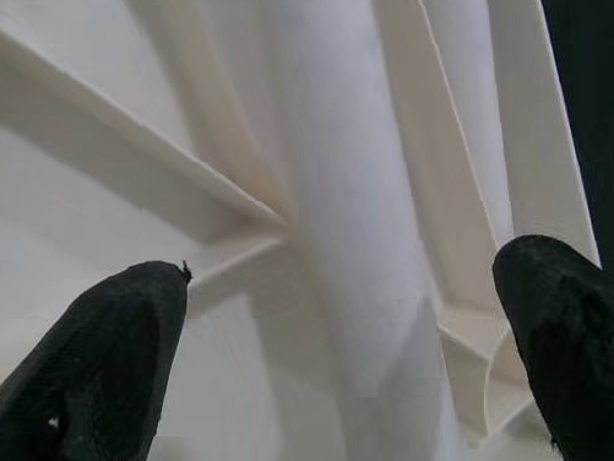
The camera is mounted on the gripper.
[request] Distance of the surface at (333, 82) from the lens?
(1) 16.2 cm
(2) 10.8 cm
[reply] (2)
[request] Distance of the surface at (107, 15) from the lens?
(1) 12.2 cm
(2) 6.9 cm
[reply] (1)
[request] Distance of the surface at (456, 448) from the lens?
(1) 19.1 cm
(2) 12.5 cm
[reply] (2)
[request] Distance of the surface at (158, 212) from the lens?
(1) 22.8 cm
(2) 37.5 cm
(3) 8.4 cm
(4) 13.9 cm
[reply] (4)
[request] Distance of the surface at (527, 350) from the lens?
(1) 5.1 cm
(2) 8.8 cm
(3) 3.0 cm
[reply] (2)
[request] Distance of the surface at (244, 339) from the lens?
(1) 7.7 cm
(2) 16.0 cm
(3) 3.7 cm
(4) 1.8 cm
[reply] (2)
